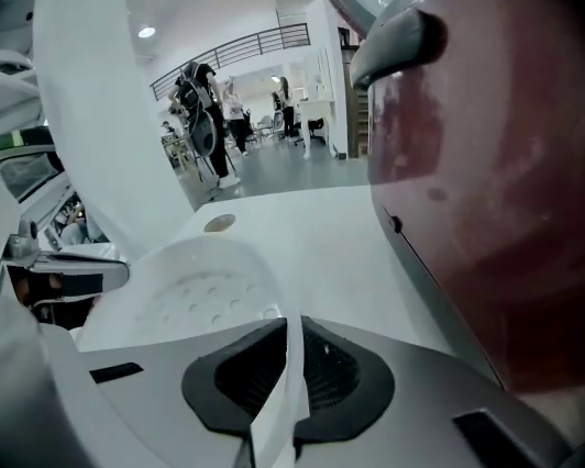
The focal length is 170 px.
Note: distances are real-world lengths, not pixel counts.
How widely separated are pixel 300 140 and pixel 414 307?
3642mm

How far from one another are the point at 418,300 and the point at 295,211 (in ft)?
0.668

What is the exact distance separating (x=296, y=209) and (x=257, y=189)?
1610 mm

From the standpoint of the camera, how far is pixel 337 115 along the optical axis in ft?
5.619

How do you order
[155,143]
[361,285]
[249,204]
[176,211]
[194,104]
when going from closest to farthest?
[361,285] → [249,204] → [155,143] → [176,211] → [194,104]

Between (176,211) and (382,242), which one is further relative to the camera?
(176,211)

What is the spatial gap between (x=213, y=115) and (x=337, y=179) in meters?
1.443

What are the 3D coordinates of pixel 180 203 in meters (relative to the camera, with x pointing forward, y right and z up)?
(0.537, -0.410, 0.113)

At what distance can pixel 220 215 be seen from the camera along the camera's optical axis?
0.985 feet

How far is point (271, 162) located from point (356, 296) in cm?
263.8

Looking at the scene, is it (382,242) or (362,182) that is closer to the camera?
(382,242)

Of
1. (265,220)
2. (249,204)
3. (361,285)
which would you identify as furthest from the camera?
(249,204)

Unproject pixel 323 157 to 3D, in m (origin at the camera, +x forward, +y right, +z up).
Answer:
(2.217, 0.445, 1.089)

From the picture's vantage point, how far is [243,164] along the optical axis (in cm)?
265.2

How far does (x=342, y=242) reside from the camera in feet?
0.650

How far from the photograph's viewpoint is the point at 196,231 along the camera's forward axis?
0.275 metres

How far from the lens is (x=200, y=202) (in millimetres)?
1721

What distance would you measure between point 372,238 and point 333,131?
224.2cm

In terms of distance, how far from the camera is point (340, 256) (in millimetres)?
182

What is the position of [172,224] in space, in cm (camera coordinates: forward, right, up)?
(50.4, -42.2, 3.5)

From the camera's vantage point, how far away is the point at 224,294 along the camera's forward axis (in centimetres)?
15.0

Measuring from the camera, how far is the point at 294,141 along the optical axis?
10.696 ft

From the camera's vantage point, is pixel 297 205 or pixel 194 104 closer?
pixel 297 205
